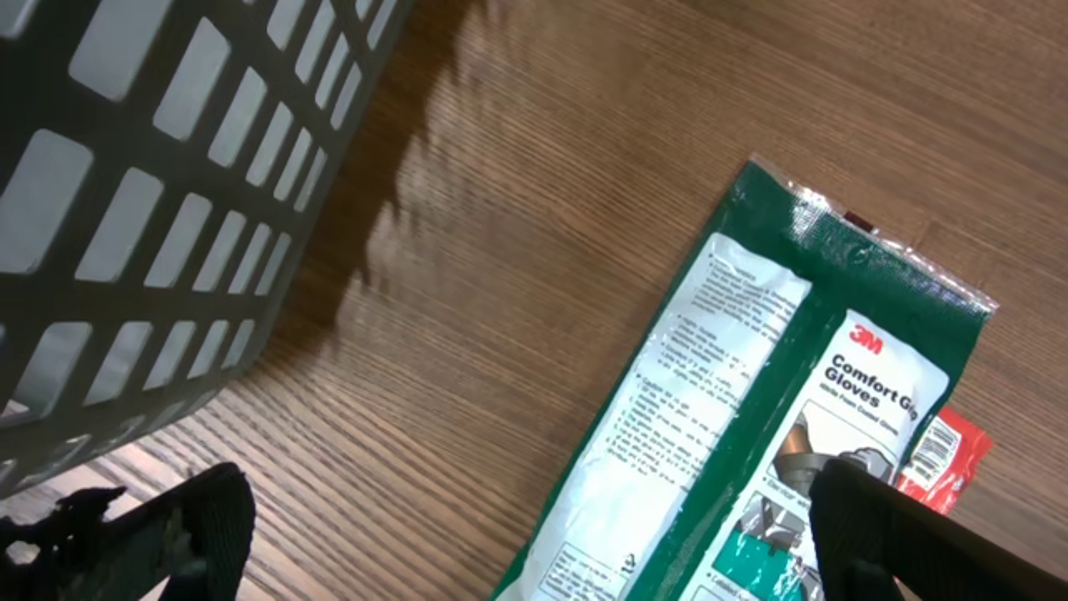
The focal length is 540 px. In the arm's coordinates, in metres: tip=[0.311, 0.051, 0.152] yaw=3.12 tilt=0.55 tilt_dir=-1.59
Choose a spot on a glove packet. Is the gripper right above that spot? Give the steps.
Glove packet: pixel (785, 436)
Spot straight below the gripper: (531, 403)
Offset right in the picture ~ 0.113 m
Offset up in the picture ~ -0.012 m
Picture right, in the arm's axes = (cos(yaw), sin(yaw)) = (cos(3.12), sin(3.12)) = (-1.000, 0.022)
Picture up, in the arm's axes = (-sin(yaw), cos(yaw)) = (-0.022, -1.000)
Move = offset right * picture right + offset up * picture up = 0.113 * (-1.000, 0.022) + (-0.012) * (-0.022, -1.000) = (-0.113, 0.014) m
Target = tip + move = (0.311, 0.051) + (-0.113, 0.014) = (0.198, 0.065) m
Length of the move = sqrt((-0.113)**2 + 0.014**2) = 0.114 m
Lined up (within 0.02 m)? 0.114 >= 0.02, so no
